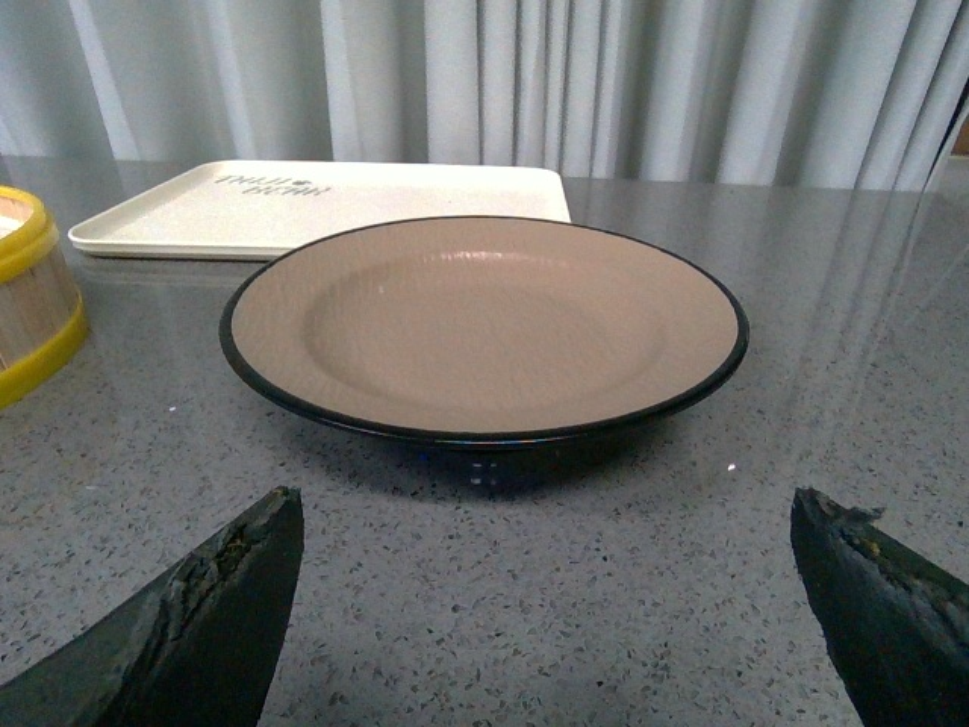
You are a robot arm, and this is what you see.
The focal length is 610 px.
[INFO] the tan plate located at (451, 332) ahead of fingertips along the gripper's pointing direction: 19.4 centimeters.
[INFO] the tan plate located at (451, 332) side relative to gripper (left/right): Left.
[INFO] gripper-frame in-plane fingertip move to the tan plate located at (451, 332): 2.5 centimeters to the left, 6.4 centimeters down.
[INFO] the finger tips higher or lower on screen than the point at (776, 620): Higher.
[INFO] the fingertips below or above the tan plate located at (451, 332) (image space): Below.
